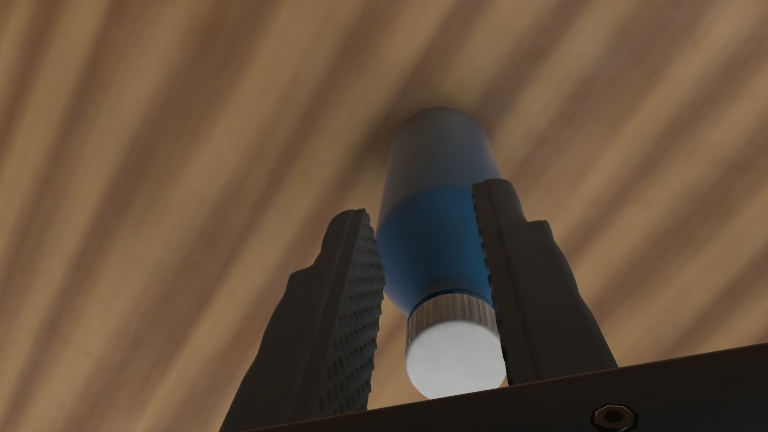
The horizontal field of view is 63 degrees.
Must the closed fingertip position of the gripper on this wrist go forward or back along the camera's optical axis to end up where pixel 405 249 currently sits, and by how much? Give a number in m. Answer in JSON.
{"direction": "forward", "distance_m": 0.037}

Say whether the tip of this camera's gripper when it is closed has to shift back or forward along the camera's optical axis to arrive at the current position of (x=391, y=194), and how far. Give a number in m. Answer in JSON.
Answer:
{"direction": "forward", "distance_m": 0.075}

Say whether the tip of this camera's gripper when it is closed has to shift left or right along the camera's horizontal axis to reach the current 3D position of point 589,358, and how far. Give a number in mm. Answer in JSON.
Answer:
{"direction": "right", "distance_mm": 17}

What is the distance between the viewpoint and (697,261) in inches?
15.74

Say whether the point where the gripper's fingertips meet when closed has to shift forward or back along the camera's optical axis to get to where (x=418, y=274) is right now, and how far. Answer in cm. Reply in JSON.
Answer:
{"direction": "forward", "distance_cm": 2.6}

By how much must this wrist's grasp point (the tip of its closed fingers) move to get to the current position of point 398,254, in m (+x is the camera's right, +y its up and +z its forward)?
(-0.008, -0.009, 0.040)

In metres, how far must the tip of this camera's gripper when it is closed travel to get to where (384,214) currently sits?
0.063

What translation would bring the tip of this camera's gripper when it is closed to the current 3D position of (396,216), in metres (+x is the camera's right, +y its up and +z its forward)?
(-0.008, 0.005, 0.050)

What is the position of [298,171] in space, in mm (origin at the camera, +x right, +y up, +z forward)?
(-54, 28, 394)

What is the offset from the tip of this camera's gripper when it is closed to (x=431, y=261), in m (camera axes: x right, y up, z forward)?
(0.003, -0.011, 0.026)

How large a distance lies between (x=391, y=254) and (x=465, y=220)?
0.030 meters

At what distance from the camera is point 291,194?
40.0cm

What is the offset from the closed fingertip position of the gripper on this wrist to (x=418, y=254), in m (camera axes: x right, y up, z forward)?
(-0.001, -0.009, 0.031)

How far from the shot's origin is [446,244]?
0.704 feet

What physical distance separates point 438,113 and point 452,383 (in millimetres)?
200

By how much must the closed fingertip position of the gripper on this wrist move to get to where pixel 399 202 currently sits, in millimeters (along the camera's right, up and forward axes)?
(-7, 10, 55)

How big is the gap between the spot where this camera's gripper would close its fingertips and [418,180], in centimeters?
6.7

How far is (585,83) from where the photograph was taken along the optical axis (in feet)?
1.192

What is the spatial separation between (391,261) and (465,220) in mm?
31

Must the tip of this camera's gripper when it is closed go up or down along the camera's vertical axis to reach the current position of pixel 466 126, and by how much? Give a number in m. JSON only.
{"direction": "up", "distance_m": 0.053}
